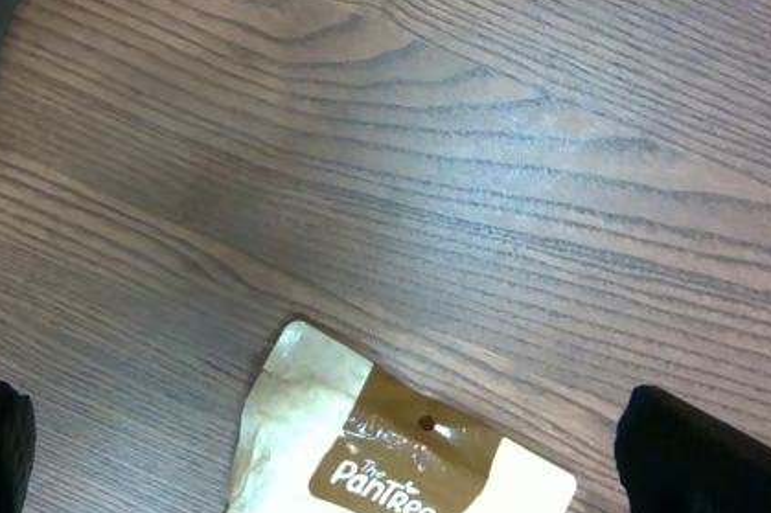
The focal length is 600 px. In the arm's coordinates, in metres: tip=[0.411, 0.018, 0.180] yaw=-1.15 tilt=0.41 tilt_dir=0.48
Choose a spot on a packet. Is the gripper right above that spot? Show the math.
Packet: pixel (363, 460)
Spot straight below the gripper: (321, 260)
Error right in the image ≈ 0.019 m
Error up in the image ≈ -0.086 m
Image right, in the arm's axes = (cos(yaw), sin(yaw)) = (cos(-1.15), sin(-1.15)) = (0.408, -0.913)
Image up, in the arm's axes = (-sin(yaw), cos(yaw)) = (0.913, 0.408)
Move = error right * image right + error up * image up = 0.019 * (0.408, -0.913) + (-0.086) * (0.913, 0.408) = (-0.071, -0.052) m
New position = tip + move = (0.411, 0.018) + (-0.071, -0.052) = (0.340, -0.034) m
Length of the move = sqrt((-0.071)^2 + (-0.052)^2) = 0.088 m
Lined up (within 0.02 m)? 0.088 >= 0.02, so no
